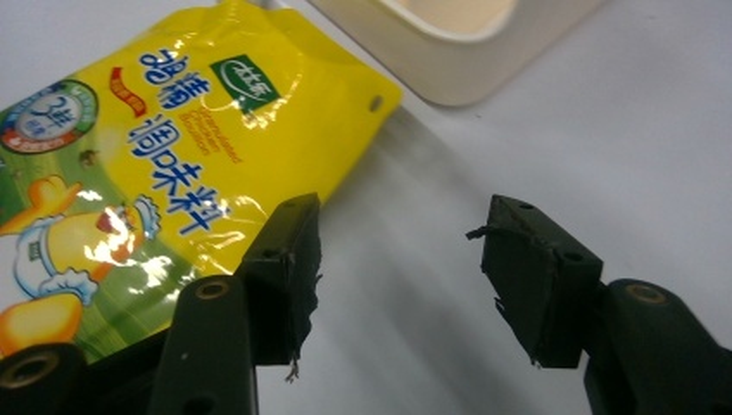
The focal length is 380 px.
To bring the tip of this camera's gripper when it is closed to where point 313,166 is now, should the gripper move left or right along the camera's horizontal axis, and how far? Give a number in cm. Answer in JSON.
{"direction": "left", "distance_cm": 3.1}

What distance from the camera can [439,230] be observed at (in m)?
0.157

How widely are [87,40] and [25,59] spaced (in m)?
0.036

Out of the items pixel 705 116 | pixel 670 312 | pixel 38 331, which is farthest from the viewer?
pixel 705 116

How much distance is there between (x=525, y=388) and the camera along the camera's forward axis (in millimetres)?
134

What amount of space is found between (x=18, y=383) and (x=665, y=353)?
9.0 cm

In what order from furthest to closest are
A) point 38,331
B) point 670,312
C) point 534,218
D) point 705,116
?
point 705,116, point 38,331, point 534,218, point 670,312

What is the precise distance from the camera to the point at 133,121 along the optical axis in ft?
0.545

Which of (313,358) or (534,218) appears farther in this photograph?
(313,358)

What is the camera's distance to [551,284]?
7.1cm

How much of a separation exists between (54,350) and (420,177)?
5.33 inches

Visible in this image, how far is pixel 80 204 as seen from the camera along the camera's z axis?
149 mm

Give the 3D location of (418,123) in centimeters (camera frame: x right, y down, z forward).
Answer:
(2.5, -3.9, 17.6)

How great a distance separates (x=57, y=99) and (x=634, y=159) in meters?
0.262

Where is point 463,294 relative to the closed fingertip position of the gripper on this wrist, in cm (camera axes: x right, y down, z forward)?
(3.0, 2.8, 3.4)

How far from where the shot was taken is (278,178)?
0.522ft

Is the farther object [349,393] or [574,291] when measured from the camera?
[349,393]

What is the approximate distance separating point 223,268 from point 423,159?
0.314 ft

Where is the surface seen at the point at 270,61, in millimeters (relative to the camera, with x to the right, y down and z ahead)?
(-46, -70, 181)

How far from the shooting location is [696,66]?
0.572ft

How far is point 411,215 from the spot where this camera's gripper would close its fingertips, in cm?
4.9

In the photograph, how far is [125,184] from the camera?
0.500ft

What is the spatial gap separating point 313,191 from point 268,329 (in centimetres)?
8.9

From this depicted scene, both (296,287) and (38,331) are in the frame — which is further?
(38,331)

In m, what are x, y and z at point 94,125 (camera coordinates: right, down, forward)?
(-0.122, -0.037, 0.167)

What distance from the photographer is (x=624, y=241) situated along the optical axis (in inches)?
5.86

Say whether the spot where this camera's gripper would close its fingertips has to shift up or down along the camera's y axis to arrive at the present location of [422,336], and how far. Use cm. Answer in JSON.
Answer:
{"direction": "down", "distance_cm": 4.3}
